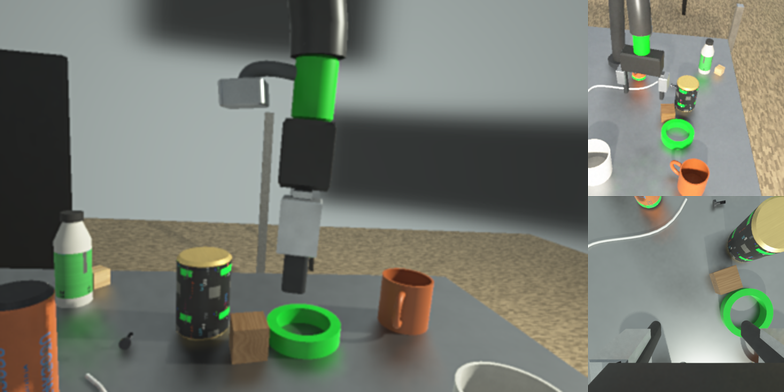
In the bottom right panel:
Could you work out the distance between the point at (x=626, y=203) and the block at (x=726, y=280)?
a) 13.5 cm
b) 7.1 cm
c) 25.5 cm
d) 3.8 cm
c) 25.5 cm
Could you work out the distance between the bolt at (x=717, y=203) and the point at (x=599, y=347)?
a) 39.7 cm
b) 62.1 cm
a) 39.7 cm
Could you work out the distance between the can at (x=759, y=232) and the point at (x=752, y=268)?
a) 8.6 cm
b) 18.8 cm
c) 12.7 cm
c) 12.7 cm
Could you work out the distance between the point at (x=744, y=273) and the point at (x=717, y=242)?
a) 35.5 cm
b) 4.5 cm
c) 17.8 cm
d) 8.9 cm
d) 8.9 cm
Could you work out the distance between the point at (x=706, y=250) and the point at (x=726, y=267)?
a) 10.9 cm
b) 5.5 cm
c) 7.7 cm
b) 5.5 cm
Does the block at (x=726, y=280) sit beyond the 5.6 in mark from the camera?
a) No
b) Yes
b) Yes
